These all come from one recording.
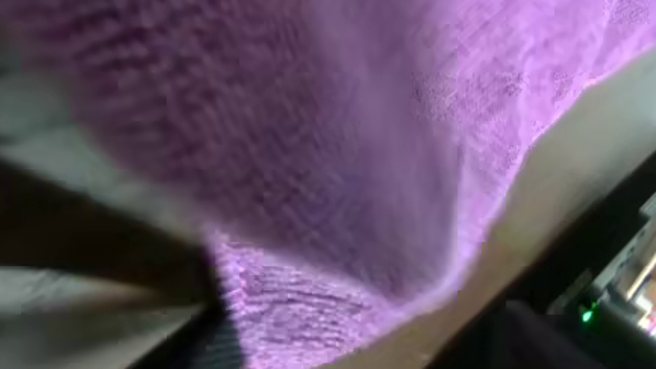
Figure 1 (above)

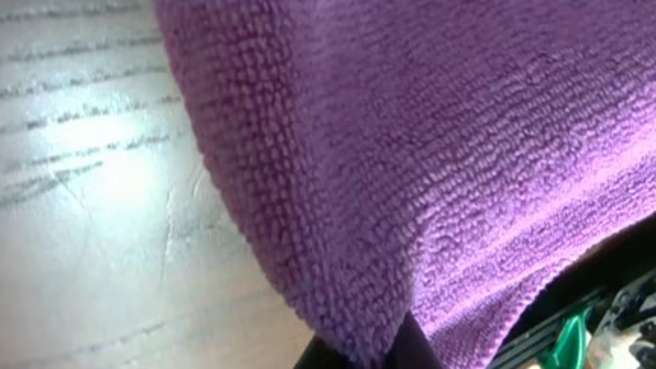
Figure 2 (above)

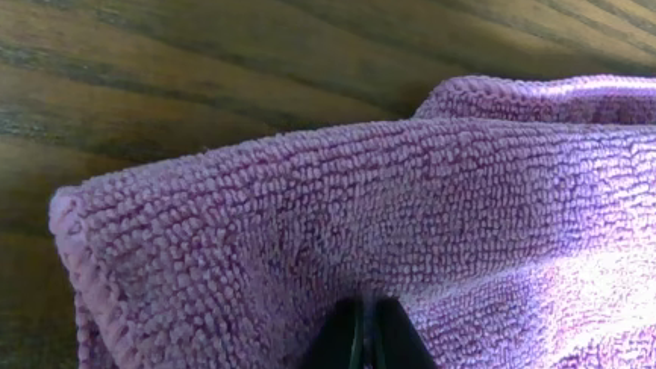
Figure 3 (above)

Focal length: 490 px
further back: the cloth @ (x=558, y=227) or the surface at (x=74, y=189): the cloth @ (x=558, y=227)
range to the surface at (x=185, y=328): 80 mm
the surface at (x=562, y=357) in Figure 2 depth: 366 mm
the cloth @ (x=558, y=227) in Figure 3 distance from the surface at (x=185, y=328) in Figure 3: 77 mm
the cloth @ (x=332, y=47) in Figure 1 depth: 72 mm
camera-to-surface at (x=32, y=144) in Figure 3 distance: 78 mm
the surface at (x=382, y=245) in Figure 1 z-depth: 103 mm
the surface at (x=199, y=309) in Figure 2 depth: 186 mm
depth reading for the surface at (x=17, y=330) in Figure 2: 154 mm
